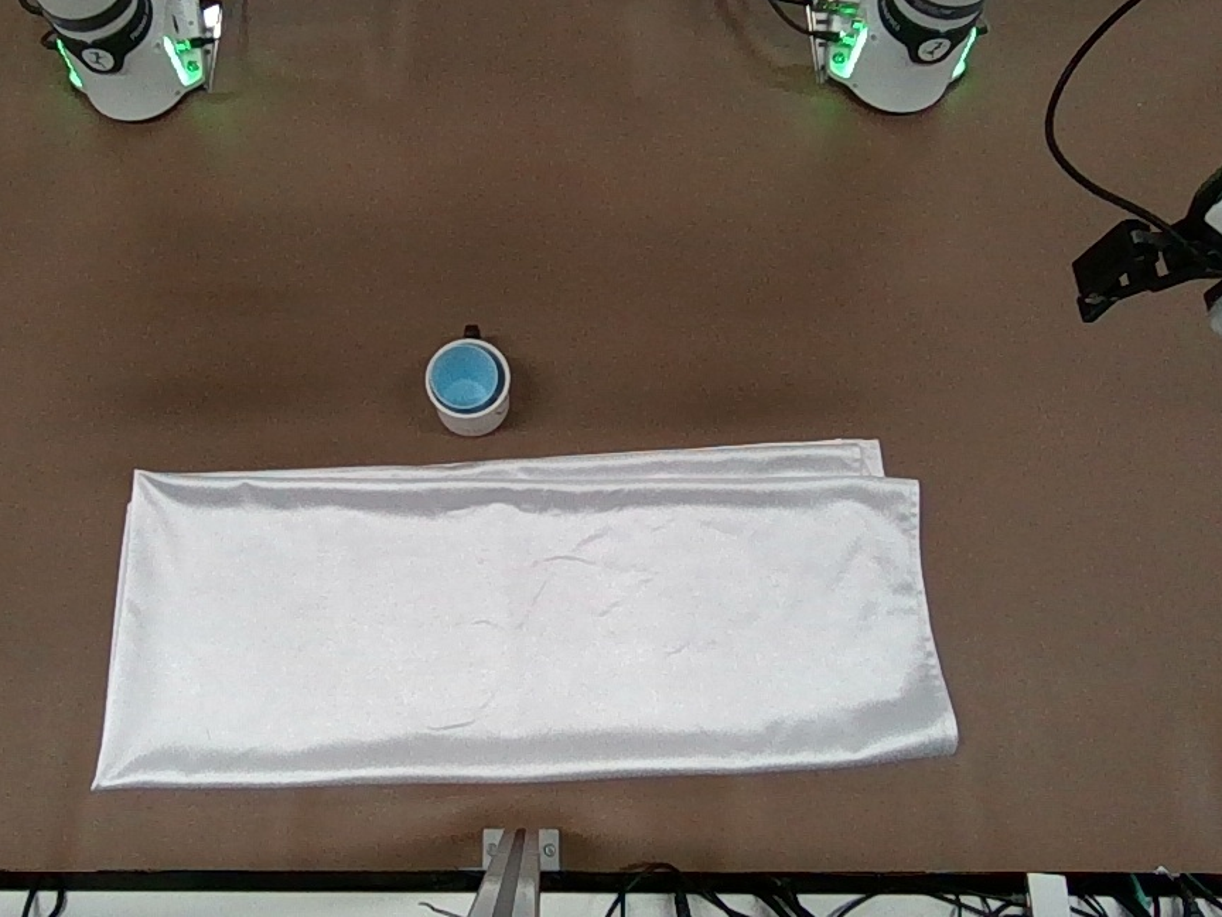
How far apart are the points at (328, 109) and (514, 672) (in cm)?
78.9
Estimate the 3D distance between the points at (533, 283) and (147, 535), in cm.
55.0
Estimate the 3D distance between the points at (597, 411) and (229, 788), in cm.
57.9
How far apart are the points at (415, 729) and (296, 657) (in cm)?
15.4
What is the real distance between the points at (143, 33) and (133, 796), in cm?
90.2
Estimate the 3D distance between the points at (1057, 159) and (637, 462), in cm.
71.3
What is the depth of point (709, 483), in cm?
107.2
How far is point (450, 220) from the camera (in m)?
1.218
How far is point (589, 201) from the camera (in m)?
1.221
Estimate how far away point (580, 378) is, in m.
1.138
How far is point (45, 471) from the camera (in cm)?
111.6
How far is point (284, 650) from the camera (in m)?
1.032
